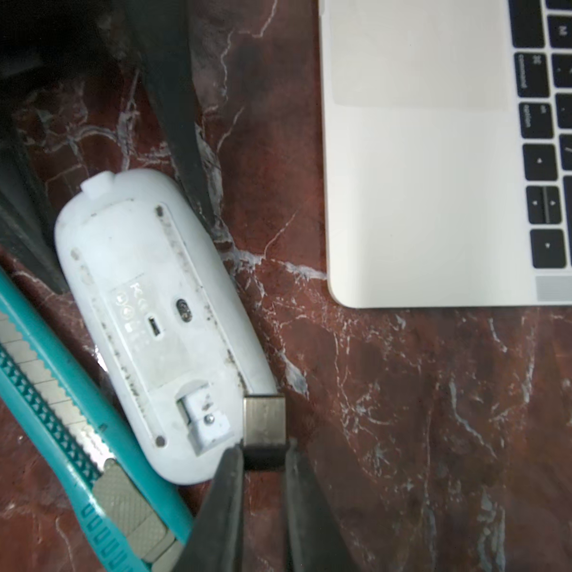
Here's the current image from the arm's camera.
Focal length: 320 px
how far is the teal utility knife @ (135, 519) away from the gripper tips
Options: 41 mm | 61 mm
61 mm

